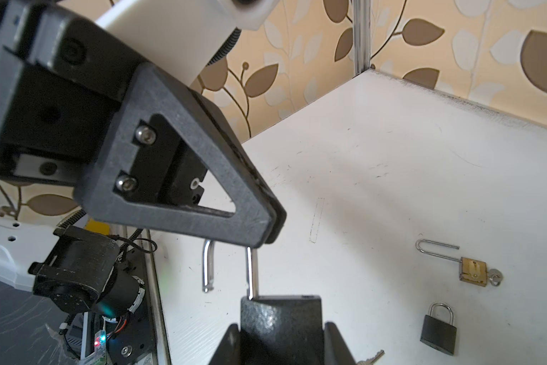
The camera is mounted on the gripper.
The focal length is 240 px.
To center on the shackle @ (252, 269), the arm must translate left.
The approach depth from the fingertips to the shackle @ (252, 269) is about 1.7cm.
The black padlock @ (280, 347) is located 0.9cm from the end effector's fingertips.
